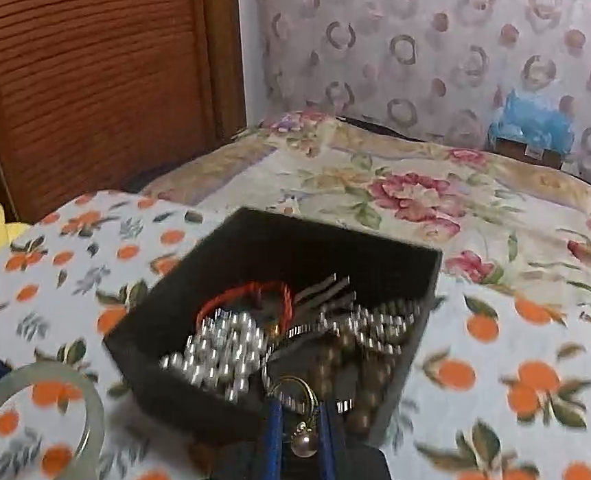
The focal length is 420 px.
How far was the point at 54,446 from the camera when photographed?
18.6 centimetres

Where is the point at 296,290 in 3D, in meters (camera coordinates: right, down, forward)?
(0.001, 0.032, 0.269)

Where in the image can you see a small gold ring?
[292, 389]

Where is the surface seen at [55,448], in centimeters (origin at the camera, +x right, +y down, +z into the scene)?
(-13.5, 11.0, 18.5)

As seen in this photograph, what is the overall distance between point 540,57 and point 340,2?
3.164ft

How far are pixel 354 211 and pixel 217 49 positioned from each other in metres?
0.76

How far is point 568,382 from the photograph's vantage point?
0.669 feet

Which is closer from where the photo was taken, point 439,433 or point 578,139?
point 439,433

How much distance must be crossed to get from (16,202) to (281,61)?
171.0 cm

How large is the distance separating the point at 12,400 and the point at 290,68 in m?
2.21

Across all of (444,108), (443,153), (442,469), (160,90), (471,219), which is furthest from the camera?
(444,108)

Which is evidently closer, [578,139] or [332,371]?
[332,371]

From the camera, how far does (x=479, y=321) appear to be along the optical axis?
0.820 feet

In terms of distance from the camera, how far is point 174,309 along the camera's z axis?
22.2 centimetres

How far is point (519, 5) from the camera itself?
4.826ft

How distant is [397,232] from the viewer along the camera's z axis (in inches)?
34.74

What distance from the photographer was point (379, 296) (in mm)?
249

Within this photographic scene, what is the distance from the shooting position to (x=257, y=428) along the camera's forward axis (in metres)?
0.15
